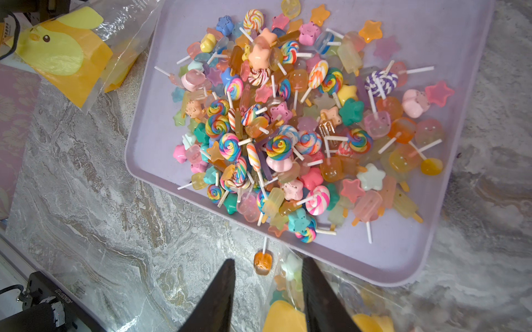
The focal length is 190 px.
(1) Can you tell me the distance from the gripper's fingers to the lilac tray near (440, 30)? Answer in millimetres.
Solution: Looks like 243 millimeters.
